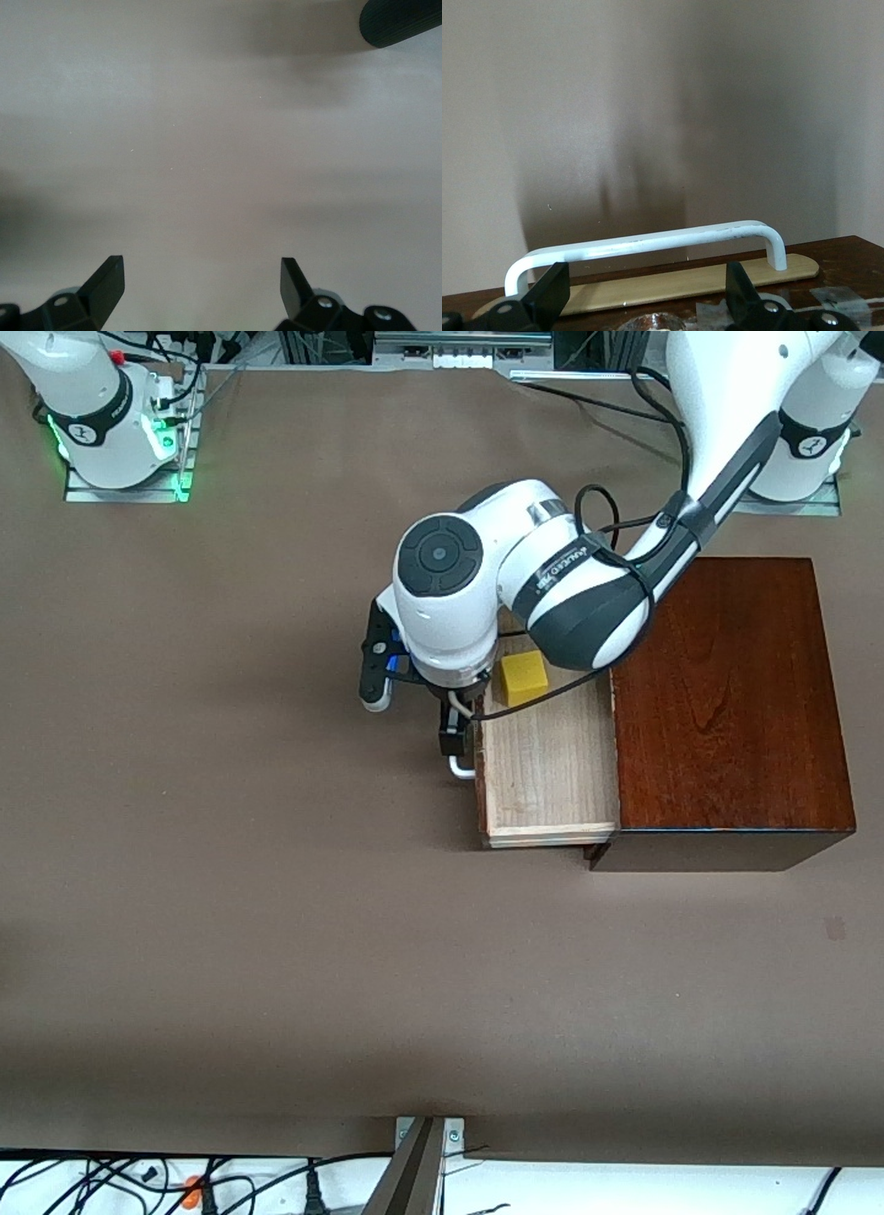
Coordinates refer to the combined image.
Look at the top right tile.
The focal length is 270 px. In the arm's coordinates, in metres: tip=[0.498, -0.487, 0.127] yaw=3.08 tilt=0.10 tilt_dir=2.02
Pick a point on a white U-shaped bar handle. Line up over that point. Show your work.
White U-shaped bar handle: pixel (649, 243)
Where the gripper would land: (649, 203)
Offset right in the image ≈ 0.001 m
Offset up in the image ≈ 0.019 m (measured in the arm's xy plane; from this camera angle, the point appears below the landing spot)
Image right, in the arm's axes = (cos(yaw), sin(yaw)) = (cos(3.08), sin(3.08)) = (-0.998, 0.062)
Image up, in the arm's axes = (-sin(yaw), cos(yaw)) = (-0.062, -0.998)
Move = offset right × image right + offset up × image up = 0.001 × (-0.998, 0.062) + 0.019 × (-0.062, -0.998) = (-0.002, -0.019) m
Target = tip + move = (0.498, -0.487) + (-0.002, -0.019) = (0.496, -0.506) m
Length of the move = √((-0.002)² + (-0.019)²) = 0.019 m
Lined up to begin with (within 0.02 m)? 0.019 < 0.02, so yes
